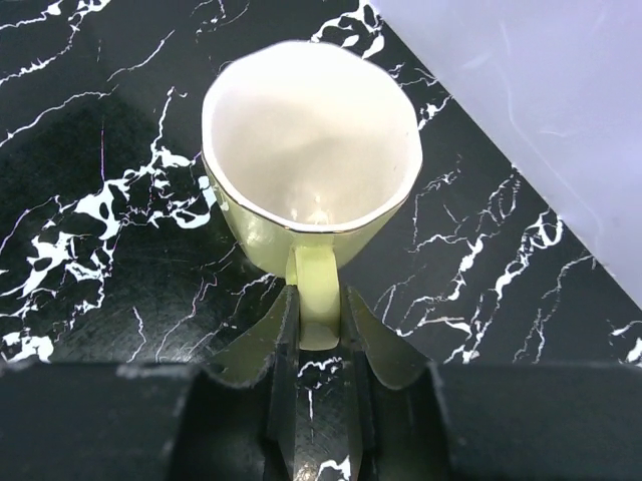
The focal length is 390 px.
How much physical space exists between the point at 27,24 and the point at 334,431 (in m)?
0.308

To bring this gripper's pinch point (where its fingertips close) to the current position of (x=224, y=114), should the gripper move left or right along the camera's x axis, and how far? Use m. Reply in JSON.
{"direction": "left", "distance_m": 0.033}

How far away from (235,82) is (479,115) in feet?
0.750

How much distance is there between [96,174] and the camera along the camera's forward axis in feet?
0.754

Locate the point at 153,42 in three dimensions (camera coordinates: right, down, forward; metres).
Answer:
(-0.109, -0.129, 0.248)

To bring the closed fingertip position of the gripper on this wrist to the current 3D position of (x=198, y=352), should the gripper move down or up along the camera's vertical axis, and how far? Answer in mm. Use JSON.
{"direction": "down", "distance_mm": 45}

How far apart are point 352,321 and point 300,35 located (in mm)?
240

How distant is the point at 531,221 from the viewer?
1.017ft

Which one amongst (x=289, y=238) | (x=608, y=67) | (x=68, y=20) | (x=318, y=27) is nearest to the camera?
(x=289, y=238)

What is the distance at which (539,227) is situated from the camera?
12.26 inches

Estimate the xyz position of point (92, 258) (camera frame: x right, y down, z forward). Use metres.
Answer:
(-0.133, 0.008, 0.224)

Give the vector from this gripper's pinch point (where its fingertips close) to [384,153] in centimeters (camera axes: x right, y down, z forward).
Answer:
(2.5, -5.4, 0.1)

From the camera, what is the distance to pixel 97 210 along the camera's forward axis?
22.8cm

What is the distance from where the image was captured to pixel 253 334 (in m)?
0.098

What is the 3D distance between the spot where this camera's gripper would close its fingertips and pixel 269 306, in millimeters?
105

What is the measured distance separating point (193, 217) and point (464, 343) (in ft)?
0.674

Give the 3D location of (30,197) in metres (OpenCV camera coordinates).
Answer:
(-0.166, -0.026, 0.219)

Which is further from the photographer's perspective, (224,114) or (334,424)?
(334,424)

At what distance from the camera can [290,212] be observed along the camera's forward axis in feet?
0.661

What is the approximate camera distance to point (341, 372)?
254 millimetres

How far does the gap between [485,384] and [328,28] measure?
0.302 metres

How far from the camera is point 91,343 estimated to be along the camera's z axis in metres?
0.218

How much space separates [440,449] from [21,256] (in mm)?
255

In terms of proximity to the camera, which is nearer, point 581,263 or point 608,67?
point 608,67

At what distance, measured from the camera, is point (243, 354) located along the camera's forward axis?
85mm

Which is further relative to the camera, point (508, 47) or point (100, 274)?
point (508, 47)

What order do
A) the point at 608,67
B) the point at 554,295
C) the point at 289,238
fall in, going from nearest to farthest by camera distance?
the point at 289,238 → the point at 608,67 → the point at 554,295
